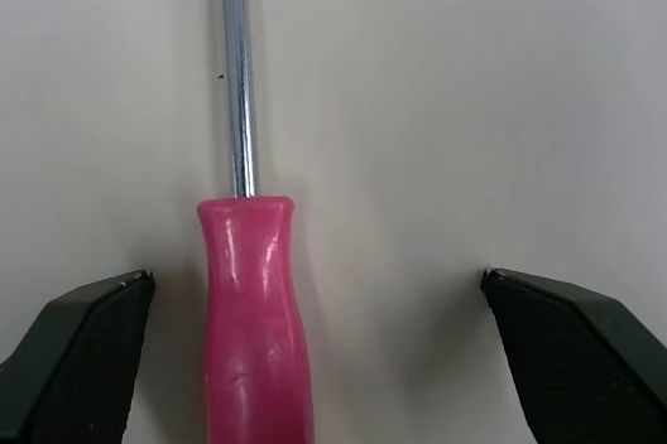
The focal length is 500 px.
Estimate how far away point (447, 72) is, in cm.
10.5
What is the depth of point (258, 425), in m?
0.089
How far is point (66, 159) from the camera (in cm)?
10.6
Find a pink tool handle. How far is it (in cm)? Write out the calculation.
Pixel: (255, 355)
Endpoints: (206, 375), (308, 369)
Size in the image = √((308 - 206)² + (375 - 369)²) = 102 px
Actual size ≈ 1.9 cm
Distance from the camera = focal length × actual size / size in the image = 500 × 1.9 / 102 = 9.3 cm
